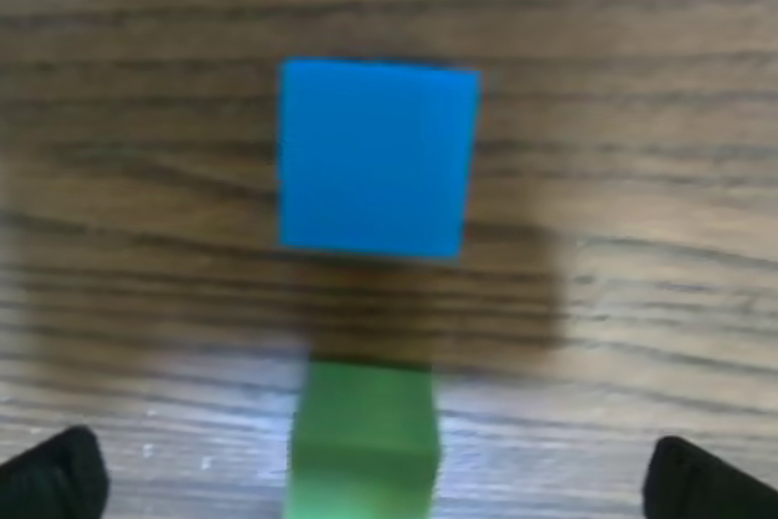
**The blue cube at (376, 117): how far in front of the fingers, along the direction the hand points? [cm] Number only.**
0.7

**I'm teleoperating. How do I nudge the gripper in its own frame to get to the green cube at (363, 445)? [cm] Number only. Count right and up and forward as positive.**
-0.2, 0.3, 0.1

**Is the arm lined up on the blue cube at (376, 117), give or take 3 centimeters? Yes or no?**
No.

